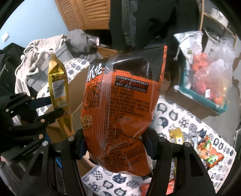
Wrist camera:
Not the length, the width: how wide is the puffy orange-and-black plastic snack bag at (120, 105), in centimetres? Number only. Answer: 6.6
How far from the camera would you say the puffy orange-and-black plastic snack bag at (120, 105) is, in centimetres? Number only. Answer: 7.5
